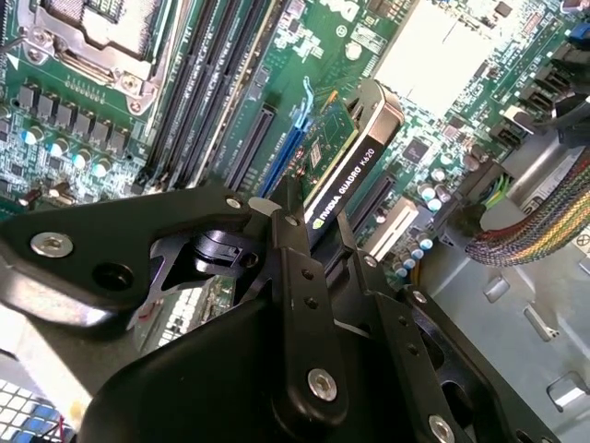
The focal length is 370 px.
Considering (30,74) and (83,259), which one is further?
(30,74)

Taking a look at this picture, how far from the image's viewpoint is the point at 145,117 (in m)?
0.208

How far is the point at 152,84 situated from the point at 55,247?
15.8cm

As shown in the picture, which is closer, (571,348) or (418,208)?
(571,348)

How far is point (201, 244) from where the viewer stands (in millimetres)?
102

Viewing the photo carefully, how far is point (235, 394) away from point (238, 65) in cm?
17.3

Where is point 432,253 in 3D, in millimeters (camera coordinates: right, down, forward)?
(94, 22, 246)

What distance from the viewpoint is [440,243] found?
0.798ft

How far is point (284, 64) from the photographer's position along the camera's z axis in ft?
0.631

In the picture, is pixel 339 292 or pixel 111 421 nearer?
pixel 111 421

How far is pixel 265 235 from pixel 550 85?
0.577 feet

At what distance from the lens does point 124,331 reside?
0.066m

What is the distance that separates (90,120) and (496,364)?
247 millimetres

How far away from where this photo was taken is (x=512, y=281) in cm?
18.3

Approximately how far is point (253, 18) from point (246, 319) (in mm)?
160

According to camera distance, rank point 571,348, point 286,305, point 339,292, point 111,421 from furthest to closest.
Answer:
point 571,348 → point 339,292 → point 286,305 → point 111,421

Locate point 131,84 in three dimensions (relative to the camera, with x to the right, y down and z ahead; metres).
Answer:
(-0.088, -0.074, 0.195)

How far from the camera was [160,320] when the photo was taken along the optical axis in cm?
21.9

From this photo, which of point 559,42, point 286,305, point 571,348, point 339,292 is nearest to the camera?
point 286,305

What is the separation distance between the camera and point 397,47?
18.3 cm

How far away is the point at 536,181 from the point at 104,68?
0.789 feet

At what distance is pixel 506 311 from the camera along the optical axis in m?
0.179

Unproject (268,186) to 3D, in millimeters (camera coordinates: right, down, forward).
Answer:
(-15, -21, 222)
